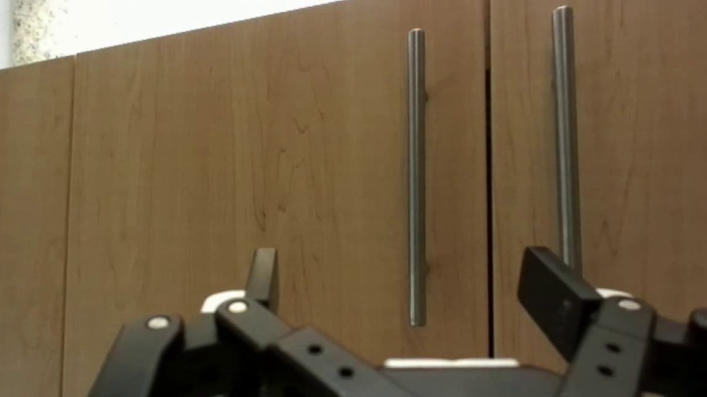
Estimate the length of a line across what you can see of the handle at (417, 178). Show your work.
True size ≈ 20.8 cm
Edges: (417, 29), (417, 326)
Apparent size = 326 − 29 = 297 px
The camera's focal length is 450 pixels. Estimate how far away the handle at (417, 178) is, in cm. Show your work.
Distance = focal length × true size / apparent size = 450 × 20.8 / 297 = 31.5 cm
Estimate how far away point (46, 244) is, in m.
0.474
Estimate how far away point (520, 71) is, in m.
0.307
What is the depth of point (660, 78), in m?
0.274
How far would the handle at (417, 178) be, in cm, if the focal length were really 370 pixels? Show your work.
Distance = focal length × true size / apparent size = 370 × 20.8 / 297 = 25.9 cm
